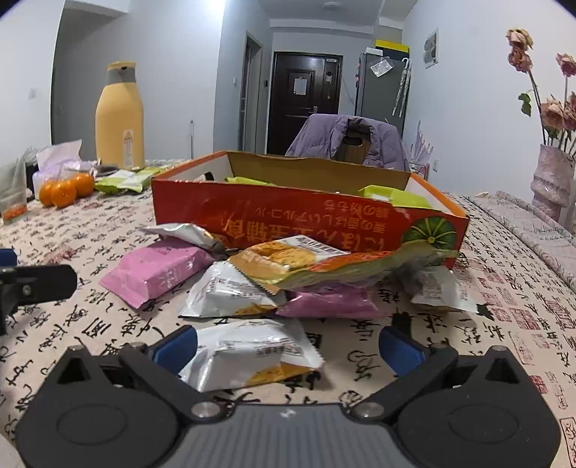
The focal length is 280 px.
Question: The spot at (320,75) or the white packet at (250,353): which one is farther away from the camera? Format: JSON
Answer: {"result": "spot at (320,75)"}

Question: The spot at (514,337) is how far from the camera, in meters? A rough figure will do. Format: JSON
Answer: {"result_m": 0.17}

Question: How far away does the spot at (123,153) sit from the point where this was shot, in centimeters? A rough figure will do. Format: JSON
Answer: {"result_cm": 60}

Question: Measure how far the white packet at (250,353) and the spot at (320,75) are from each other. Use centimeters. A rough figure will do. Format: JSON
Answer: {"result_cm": 496}

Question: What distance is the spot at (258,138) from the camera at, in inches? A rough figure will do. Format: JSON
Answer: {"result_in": 173}

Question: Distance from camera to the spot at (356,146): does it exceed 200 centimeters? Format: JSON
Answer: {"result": false}

